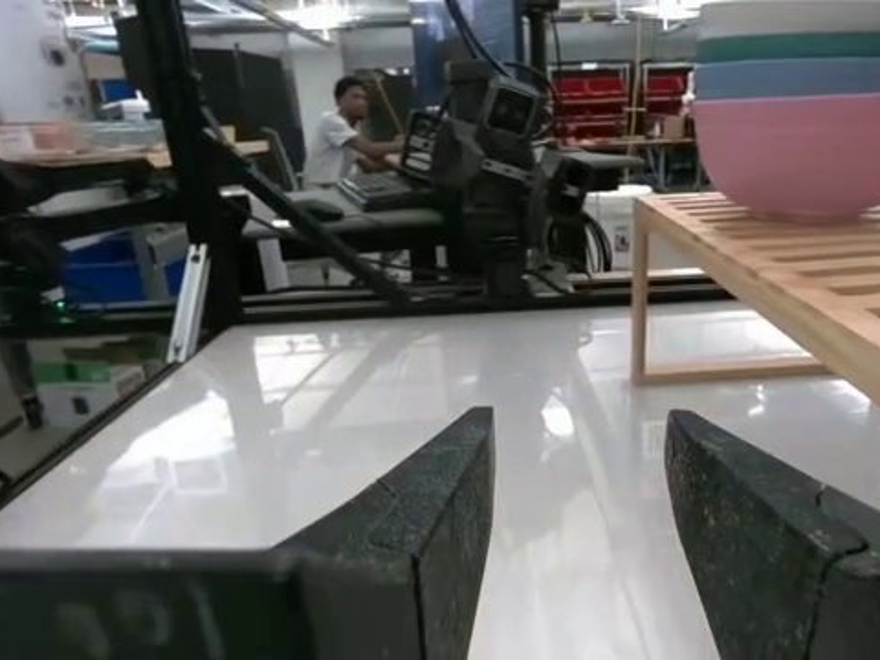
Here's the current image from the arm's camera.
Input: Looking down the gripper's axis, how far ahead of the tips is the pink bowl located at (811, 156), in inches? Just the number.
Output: 9.7
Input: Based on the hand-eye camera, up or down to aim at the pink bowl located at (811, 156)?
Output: up
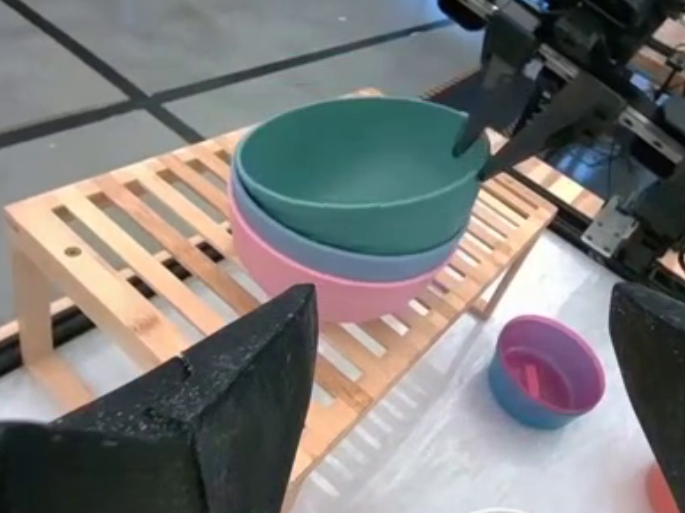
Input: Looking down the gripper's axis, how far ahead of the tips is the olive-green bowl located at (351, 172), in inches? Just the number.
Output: 11.2
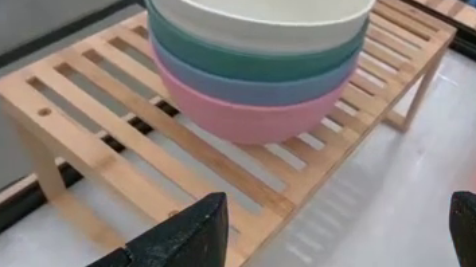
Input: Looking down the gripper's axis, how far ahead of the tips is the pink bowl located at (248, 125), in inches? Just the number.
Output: 6.9
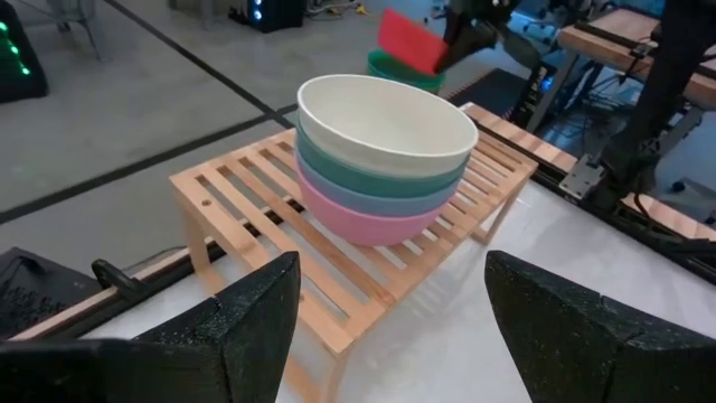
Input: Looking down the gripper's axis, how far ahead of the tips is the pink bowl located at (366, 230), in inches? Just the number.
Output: 6.9
